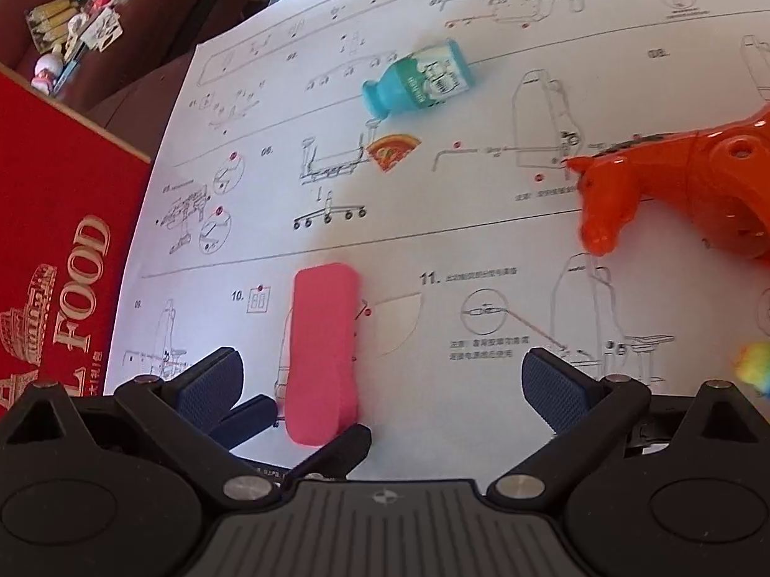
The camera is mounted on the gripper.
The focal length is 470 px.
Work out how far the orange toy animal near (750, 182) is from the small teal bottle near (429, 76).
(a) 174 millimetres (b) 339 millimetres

(a)

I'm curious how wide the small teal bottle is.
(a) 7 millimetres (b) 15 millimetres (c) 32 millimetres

(c)

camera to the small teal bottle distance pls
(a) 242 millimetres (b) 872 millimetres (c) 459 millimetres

(a)

